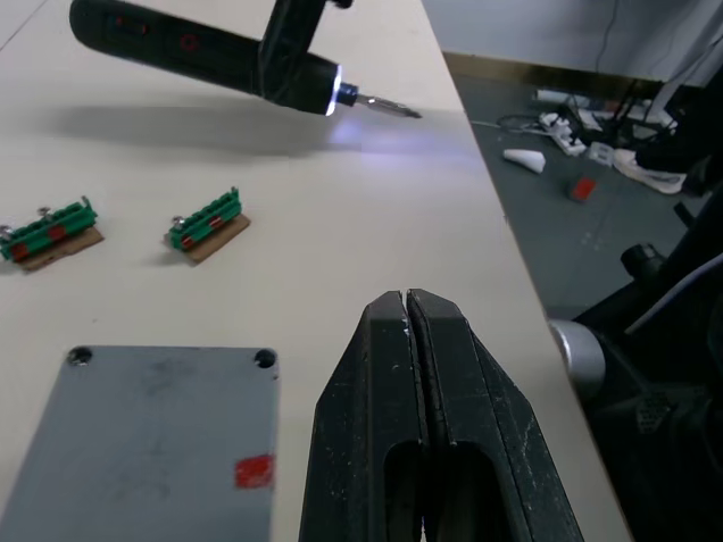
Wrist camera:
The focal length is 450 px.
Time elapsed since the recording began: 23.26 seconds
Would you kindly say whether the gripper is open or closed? The gripper is closed, with its two fingers pressed together.
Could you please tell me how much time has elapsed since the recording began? 23.26 seconds have elapsed since the recording began.
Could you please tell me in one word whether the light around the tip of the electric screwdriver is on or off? On
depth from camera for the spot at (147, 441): Approximately 13cm
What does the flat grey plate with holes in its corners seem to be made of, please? Most likely metal
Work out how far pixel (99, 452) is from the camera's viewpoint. Approximately 13cm
